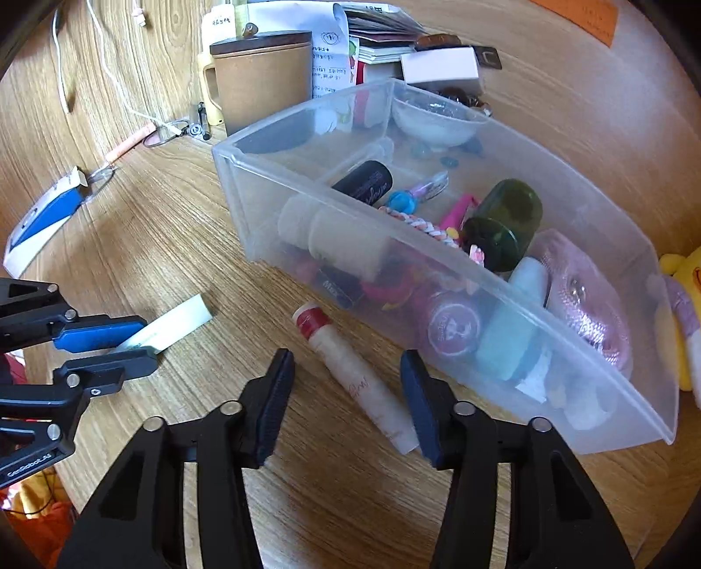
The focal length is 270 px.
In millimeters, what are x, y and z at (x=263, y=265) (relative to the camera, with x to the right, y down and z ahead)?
(-48, -15, 154)

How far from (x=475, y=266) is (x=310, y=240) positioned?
6.1 cm

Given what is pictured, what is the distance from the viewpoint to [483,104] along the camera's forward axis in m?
0.19

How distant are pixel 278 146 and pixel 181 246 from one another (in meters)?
0.10

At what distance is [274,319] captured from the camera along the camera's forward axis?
0.449 ft

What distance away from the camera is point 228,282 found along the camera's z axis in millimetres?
147

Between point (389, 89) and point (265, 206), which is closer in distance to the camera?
point (265, 206)

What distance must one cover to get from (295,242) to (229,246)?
0.238 ft

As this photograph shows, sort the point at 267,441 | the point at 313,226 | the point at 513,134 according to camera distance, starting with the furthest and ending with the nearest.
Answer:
the point at 513,134
the point at 313,226
the point at 267,441

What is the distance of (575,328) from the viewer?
0.09 m

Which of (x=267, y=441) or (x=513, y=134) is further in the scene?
(x=513, y=134)

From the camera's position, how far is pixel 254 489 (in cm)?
9.2

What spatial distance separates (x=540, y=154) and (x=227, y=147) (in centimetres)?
19.1

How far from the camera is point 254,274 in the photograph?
15.0cm

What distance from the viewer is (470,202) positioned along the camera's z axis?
7.24 inches

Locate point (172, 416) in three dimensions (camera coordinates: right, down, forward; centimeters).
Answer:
(-8.6, 6.2, 10.4)

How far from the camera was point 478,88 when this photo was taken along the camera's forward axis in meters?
0.18
